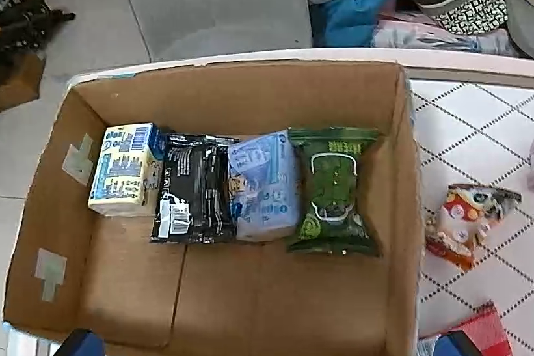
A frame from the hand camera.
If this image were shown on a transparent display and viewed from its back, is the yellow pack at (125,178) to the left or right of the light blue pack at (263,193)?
right

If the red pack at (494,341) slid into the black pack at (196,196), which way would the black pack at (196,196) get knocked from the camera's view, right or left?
left

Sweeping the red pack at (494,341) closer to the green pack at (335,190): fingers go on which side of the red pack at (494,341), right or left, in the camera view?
right

